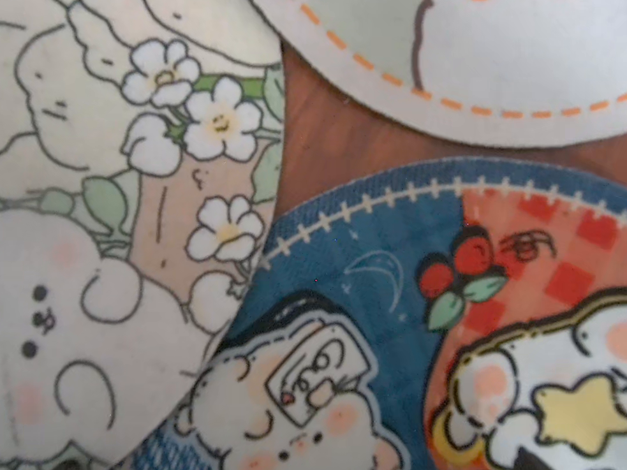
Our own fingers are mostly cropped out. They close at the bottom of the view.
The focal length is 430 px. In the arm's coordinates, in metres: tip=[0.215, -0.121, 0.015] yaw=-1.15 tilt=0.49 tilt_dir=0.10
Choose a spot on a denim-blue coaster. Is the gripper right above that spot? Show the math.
Denim-blue coaster: pixel (482, 308)
Where the gripper would land: (298, 456)
Error right in the picture ≈ 0.046 m
Error up in the picture ≈ 0.030 m
Picture right, in the arm's axes = (cos(yaw), sin(yaw)) = (cos(-1.15), sin(-1.15)) = (0.408, -0.913)
Picture up, in the arm's axes = (-sin(yaw), cos(yaw)) = (0.913, 0.408)
Move = error right * picture right + error up * picture up = 0.046 * (0.408, -0.913) + 0.030 * (0.913, 0.408) = (0.046, -0.030) m
New position = tip + move = (0.215, -0.121) + (0.046, -0.030) = (0.261, -0.151) m
Distance to move = sqrt(0.046^2 + (-0.030)^2) = 0.055 m
Lined up (within 0.02 m)? 0.055 >= 0.02, so no
